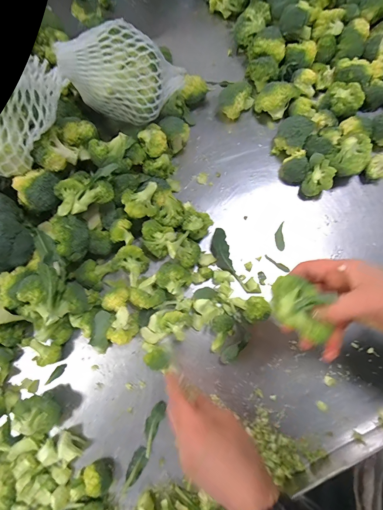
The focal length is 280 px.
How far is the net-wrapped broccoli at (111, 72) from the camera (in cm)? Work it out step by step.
Edge pixels: (58, 42), (146, 124)
True size ~ 17.3 cm
Size in the image = sqrt((146 - 58)**2 + (124 - 42)**2) = 120 px
Distance = focal length * true size / size in the image = 280 * 17.3 / 120 = 40.4 cm
